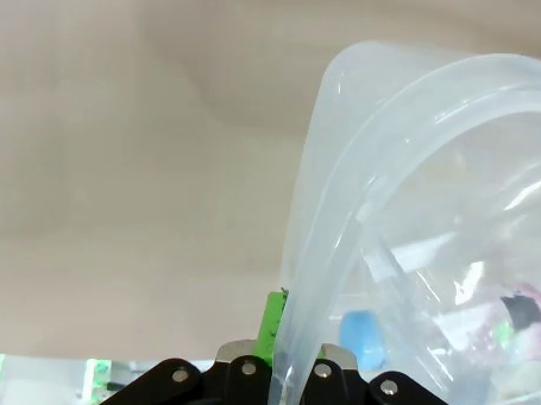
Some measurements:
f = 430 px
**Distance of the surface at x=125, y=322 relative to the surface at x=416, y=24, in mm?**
346 mm.

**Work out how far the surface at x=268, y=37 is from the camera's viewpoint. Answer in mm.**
266 mm.

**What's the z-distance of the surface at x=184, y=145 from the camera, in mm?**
295 mm.

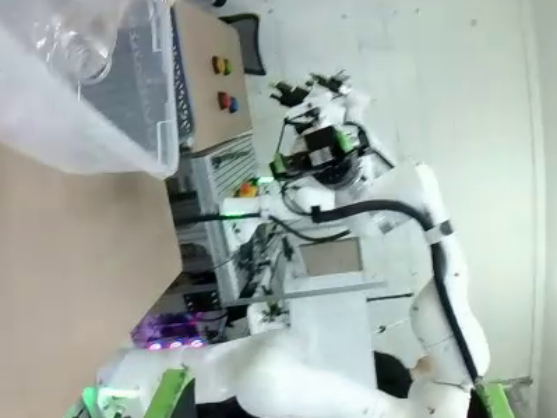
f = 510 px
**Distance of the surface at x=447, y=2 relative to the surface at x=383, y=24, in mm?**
536 mm.

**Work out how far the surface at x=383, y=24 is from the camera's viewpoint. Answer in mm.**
3585 mm.

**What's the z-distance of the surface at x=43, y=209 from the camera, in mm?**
617 mm.

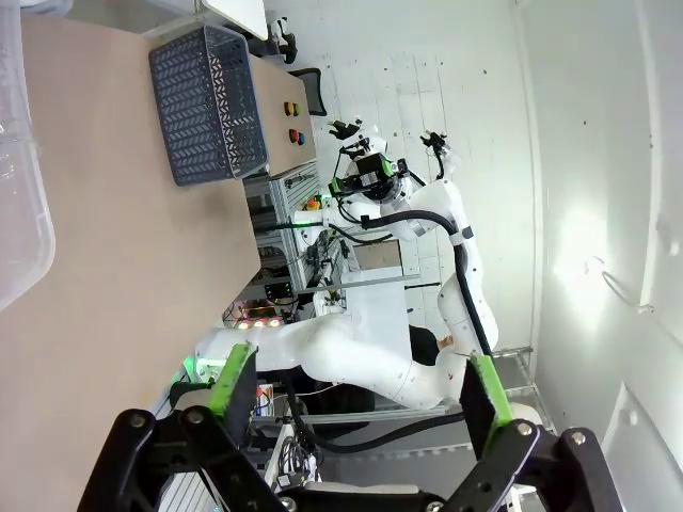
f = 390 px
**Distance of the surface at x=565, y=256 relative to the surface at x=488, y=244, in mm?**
865 mm.

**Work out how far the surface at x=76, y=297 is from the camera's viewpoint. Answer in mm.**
416 mm.

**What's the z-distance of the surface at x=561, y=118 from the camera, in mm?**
2952 mm.

